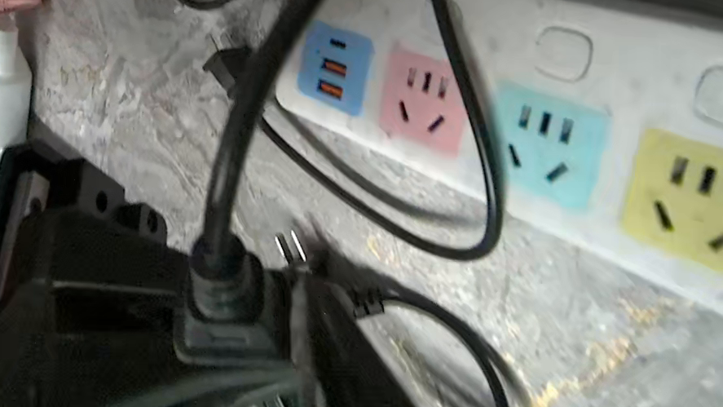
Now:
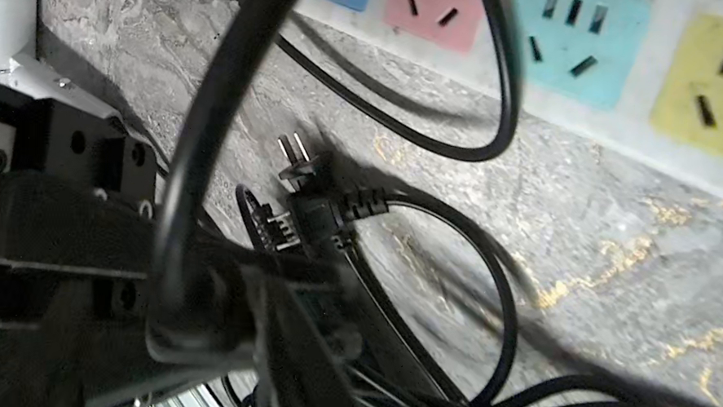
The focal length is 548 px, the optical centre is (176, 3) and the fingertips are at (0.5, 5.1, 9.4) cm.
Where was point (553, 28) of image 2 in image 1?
[528, 137]
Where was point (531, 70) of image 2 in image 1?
[512, 174]
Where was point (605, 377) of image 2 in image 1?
out of view
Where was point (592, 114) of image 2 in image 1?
[567, 217]
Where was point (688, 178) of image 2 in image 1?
[655, 278]
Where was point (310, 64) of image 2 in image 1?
[306, 163]
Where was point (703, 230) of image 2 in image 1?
[673, 330]
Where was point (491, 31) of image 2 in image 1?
[475, 137]
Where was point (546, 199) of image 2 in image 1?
[532, 300]
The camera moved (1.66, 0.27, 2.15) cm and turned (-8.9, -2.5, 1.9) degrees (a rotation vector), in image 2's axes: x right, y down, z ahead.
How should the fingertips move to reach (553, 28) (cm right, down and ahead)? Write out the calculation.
In image 1: (528, 137)
Lens distortion: small, but non-square pixels can throw off triangulation
Depth by eye ≈ 17.1 cm
Right of the camera = (x − centre x) × depth ÷ focal length = (553 − 176) × 17.1 ÷ 548 = 11.8 cm
Down from the camera = (y − centre y) × depth ÷ focal length = (28 − 3) × 17.1 ÷ 548 = 0.8 cm
Offset = (right, down, depth) − fingertips = (11.8, 0.8, 17.1) − (0.5, 5.1, 9.4) = (11.3, -4.3, 7.7) cm
Between the fingers? no
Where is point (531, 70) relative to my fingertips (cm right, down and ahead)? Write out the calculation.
In image 1: (512, 174)
Lens distortion: small
With the camera's turn undone = (512, 174) rotated by (8.9, 2.5, -1.9) degrees = (538, 76)
Disparity in x = 538 − 531 = 7 px, too small to triangulate
Depth by eye ≈ 17.8 cm
Right of the camera = (x − centre x) × depth ÷ focal length = (531 − 176) × 17.8 ÷ 548 = 11.5 cm
Down from the camera = (y − centre y) × depth ÷ focal length = (70 − 3) × 17.8 ÷ 548 = 2.2 cm
Offset = (right, down, depth) − fingertips = (11.5, 2.2, 17.8) − (0.5, 5.1, 9.4) = (11.0, -2.9, 8.4) cm
Between the fingers? no
